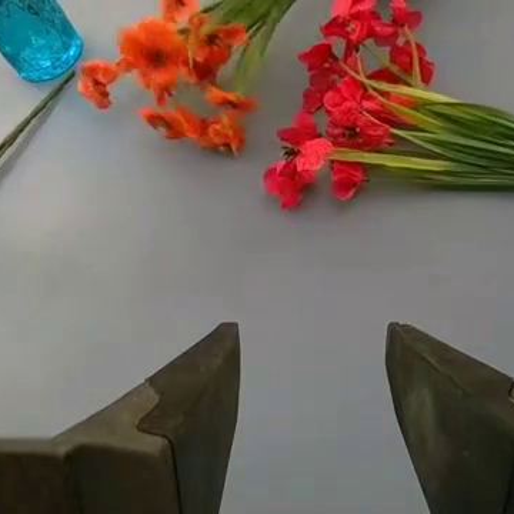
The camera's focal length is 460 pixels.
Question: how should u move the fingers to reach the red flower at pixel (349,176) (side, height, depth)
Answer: Right by 34 millimeters, up by 9 millimeters, forward by 176 millimeters

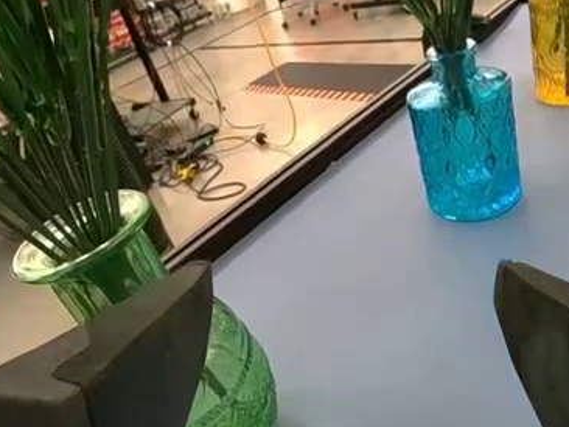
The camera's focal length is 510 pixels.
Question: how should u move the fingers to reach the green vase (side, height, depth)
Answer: Left by 41 millimeters, down by 92 millimeters, forward by 57 millimeters

